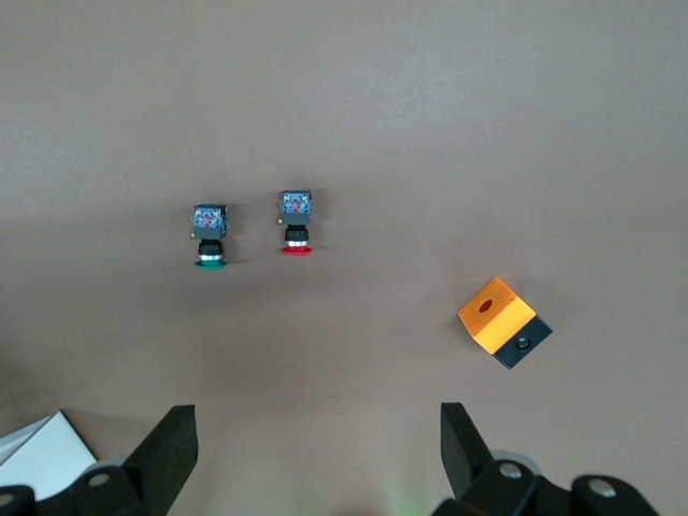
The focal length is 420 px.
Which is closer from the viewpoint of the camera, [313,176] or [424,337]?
[313,176]

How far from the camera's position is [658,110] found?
1.589ft

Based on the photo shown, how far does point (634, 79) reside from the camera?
47.5 cm

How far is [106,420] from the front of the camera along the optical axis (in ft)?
1.998

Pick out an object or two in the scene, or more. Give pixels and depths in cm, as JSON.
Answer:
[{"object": "matte cube", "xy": [504, 320], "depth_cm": 48.1}]

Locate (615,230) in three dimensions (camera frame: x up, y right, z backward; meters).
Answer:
(0.037, 0.343, -0.526)

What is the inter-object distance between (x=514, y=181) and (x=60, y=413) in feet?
2.311

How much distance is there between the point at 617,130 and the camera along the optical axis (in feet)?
1.612

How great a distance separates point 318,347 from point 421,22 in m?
0.422

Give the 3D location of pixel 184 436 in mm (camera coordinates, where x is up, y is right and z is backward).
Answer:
(-61, -56, -142)

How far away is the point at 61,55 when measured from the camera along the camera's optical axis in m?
0.472

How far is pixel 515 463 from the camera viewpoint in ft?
0.377

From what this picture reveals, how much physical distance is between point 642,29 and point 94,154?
0.652 m

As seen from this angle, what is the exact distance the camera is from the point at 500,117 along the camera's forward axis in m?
0.489

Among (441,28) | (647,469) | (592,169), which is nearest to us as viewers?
(441,28)

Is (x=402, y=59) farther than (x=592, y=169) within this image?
No

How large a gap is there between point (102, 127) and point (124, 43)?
99mm

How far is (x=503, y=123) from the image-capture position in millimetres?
490
